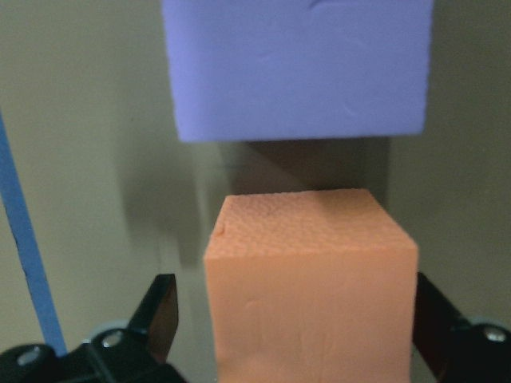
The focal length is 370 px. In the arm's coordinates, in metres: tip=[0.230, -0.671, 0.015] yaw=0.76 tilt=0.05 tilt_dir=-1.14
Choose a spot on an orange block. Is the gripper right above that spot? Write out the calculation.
Orange block: pixel (310, 272)
Going straight down, the gripper lands at: (288, 281)
Error right in the image: about 0.005 m
Error up in the image: about 0.028 m
Image right, in the arm's axes = (cos(yaw), sin(yaw)) = (cos(0.76), sin(0.76)) = (0.725, 0.689)
Image up, in the arm's axes = (-sin(yaw), cos(yaw)) = (-0.689, 0.725)
Move = error right * image right + error up * image up = 0.005 * (0.725, 0.689) + 0.028 * (-0.689, 0.725) = (-0.016, 0.024) m
Goal = tip + move = (0.230, -0.671) + (-0.016, 0.024) = (0.214, -0.647) m
Length of the move = sqrt((-0.016)^2 + 0.024^2) = 0.029 m
Lined up (within 0.02 m)? 0.029 >= 0.02, so no
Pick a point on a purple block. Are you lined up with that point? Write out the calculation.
Purple block: pixel (299, 69)
Going straight down, the gripper lands at: (288, 281)
Error right in the image: about 0.001 m
Error up in the image: about 0.083 m
Image right, in the arm's axes = (cos(yaw), sin(yaw)) = (cos(0.76), sin(0.76)) = (0.725, 0.689)
Image up, in the arm's axes = (-sin(yaw), cos(yaw)) = (-0.689, 0.725)
Move = error right * image right + error up * image up = 0.001 * (0.725, 0.689) + 0.083 * (-0.689, 0.725) = (-0.056, 0.061) m
Goal = tip + move = (0.230, -0.671) + (-0.056, 0.061) = (0.174, -0.610) m
Length of the move = sqrt((-0.056)^2 + 0.061^2) = 0.083 m
Lined up (within 0.02 m)? 0.083 >= 0.02, so no
